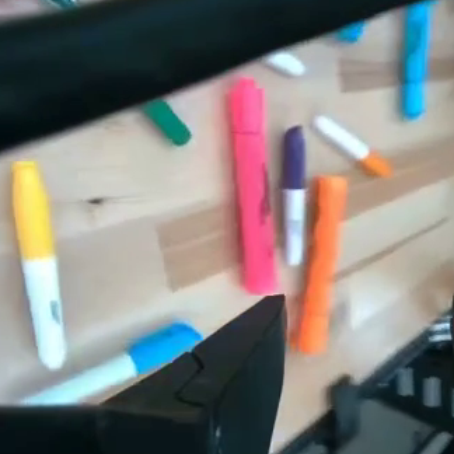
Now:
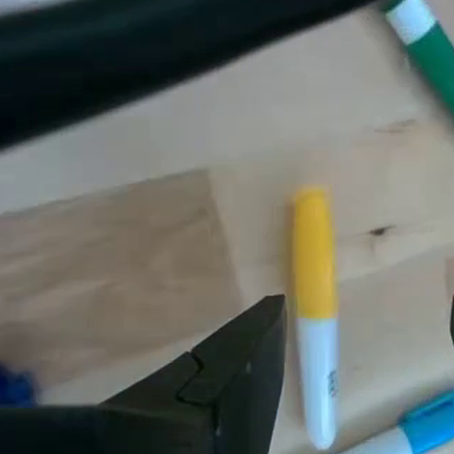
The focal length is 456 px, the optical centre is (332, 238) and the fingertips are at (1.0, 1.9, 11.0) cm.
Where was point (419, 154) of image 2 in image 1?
[126, 147]
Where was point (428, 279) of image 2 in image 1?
[142, 239]
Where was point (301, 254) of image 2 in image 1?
[22, 210]
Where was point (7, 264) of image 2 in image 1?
out of view
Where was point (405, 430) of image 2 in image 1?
[131, 355]
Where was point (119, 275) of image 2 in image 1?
out of view
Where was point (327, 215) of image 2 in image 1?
[40, 180]
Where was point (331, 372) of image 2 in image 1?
[52, 302]
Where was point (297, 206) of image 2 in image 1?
[15, 173]
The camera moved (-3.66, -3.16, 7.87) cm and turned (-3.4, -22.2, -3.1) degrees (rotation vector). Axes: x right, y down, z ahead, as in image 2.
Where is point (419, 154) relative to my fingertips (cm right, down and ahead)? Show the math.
In image 1: (126, 147)
Lens distortion: small
Corrected for the turn = (126, 147) rotated by (3.4, 22.2, 3.1) degrees = (319, 122)
Disparity in x = 319 - 419 = -100 px
Pixels from centre = 319 - 332 = -13 px
Depth = (focal length · move right - pixels from centre · move ahead) / disparity = (456 · (-3.66) - (-13) · 7.87) / (-100) = (-1668.96 - (-102.31)) / (-100) = -1566.65 / (-100) = 15.7 cm
Right of the camera = (x - centre x) · depth / focal length = (419 - 332) · 15.7 / 456 = 3.0 cm
Down from the camera = (y - centre y) · depth / focal length = (154 - 238) · 15.7 / 456 = -2.9 cm
From the fingertips = (right, down, depth) - fingertips = (3.0, -2.9, 15.7) - (1.0, 1.9, 11.0) = (2.0, -4.8, 4.7) cm
Between the fingers? no
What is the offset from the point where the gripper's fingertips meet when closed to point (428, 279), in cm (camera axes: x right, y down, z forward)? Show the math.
In image 1: (142, 239)
Lens distortion: small
Corrected for the turn = (142, 239) rotated by (3.4, 22.2, 3.1) degrees = (329, 208)
Disparity in x = 329 - 428 = -99 px
Pixels from centre = 329 - 332 = -3 px
Depth = (focal length · move right - pixels from centre · move ahead) / disparity = (456 · (-3.66) - (-3) · 7.87) / (-99) = (-1668.96 - (-23.61)) / (-99) = -1645.35 / (-99) = 16.6 cm
Right of the camera = (x - centre x) · depth / focal length = (428 - 332) · 16.6 / 456 = 3.5 cm
Down from the camera = (y - centre y) · depth / focal length = (279 - 238) · 16.6 / 456 = 1.5 cm
From the fingertips = (right, down, depth) - fingertips = (3.5, 1.5, 16.6) - (1.0, 1.9, 11.0) = (2.5, -0.4, 5.6) cm
Between the fingers? no
